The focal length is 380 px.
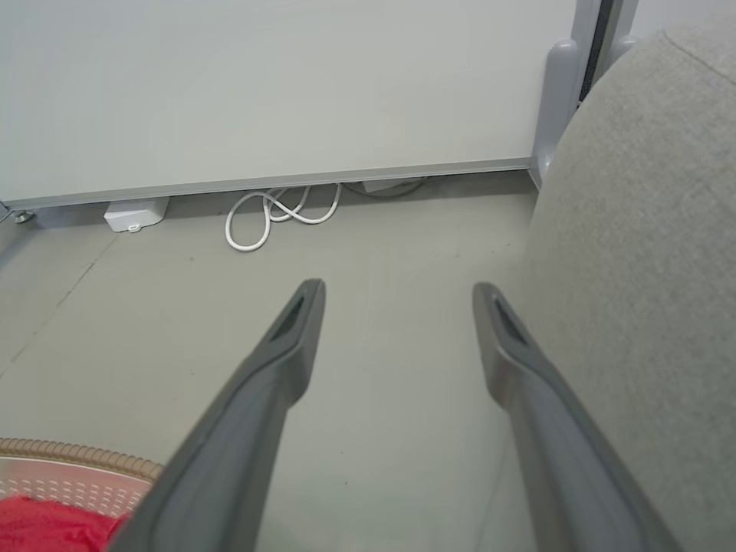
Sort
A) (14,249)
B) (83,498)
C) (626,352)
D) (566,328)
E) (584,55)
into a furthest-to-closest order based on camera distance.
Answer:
(14,249) → (584,55) → (83,498) → (566,328) → (626,352)

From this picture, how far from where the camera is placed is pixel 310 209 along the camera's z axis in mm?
678

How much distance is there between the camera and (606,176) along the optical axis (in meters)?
0.18

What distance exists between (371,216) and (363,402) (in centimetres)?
32.9

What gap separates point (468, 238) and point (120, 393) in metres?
0.51

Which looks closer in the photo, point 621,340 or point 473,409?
point 621,340

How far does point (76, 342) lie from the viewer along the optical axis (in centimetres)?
54.6

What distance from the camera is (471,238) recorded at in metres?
0.57

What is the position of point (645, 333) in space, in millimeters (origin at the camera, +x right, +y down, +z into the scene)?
(110, 23, 138)

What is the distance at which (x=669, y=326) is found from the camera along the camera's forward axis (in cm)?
12.5

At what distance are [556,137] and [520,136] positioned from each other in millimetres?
51

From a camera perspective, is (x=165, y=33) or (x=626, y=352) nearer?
(x=626, y=352)

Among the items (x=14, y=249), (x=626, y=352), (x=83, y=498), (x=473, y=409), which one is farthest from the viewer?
(x=14, y=249)

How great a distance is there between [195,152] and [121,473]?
0.48 m

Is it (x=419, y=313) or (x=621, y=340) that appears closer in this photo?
(x=621, y=340)

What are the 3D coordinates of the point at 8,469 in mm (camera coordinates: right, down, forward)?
(-265, 143, 285)

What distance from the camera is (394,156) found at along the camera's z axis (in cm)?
57.8

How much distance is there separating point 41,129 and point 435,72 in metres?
0.59

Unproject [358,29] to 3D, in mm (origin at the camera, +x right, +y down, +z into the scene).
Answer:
(-12, -302, 456)

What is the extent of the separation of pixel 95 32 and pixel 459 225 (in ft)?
1.81

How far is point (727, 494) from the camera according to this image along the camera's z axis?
0.311 feet

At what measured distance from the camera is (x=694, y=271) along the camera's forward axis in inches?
4.62

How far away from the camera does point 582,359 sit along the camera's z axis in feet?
0.64
